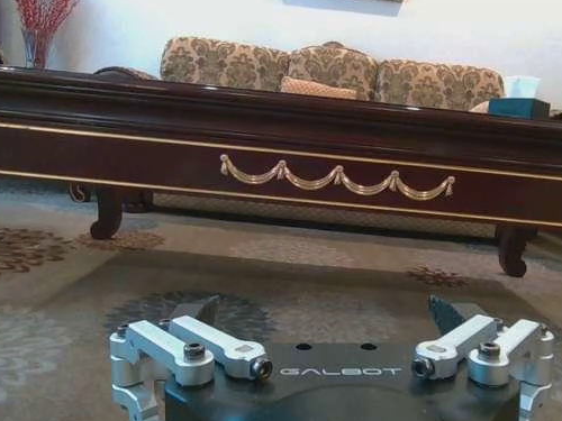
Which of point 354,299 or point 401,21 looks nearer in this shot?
point 354,299

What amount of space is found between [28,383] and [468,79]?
258.5 cm

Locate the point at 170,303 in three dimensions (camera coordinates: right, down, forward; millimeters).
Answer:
(-271, 229, 1097)

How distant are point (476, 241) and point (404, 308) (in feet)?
3.640

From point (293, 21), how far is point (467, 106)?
121.9 cm

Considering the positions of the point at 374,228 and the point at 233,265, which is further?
the point at 374,228

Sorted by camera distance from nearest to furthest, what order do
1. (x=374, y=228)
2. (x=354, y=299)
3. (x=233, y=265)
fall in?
(x=354, y=299) < (x=233, y=265) < (x=374, y=228)

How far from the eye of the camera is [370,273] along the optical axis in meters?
1.474

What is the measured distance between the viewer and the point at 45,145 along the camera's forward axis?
0.860m

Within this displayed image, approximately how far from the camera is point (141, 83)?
0.803 m

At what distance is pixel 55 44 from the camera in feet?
9.530

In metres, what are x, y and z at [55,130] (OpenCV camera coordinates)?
(-0.428, -0.152, 0.852)

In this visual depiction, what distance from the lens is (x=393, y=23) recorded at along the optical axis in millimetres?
2798

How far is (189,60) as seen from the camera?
2.600 meters

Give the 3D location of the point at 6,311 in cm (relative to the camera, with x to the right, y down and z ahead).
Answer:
(-59.7, 22.0, 98.5)

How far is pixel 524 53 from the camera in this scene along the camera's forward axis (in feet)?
9.122

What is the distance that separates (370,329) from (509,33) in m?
2.594

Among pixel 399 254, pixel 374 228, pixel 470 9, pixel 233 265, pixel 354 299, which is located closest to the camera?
pixel 354 299

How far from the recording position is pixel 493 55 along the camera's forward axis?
9.164ft

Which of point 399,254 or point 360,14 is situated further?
point 360,14

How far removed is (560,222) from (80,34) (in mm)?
3003

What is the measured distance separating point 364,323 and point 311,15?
7.649 feet

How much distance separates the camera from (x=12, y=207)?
6.547ft
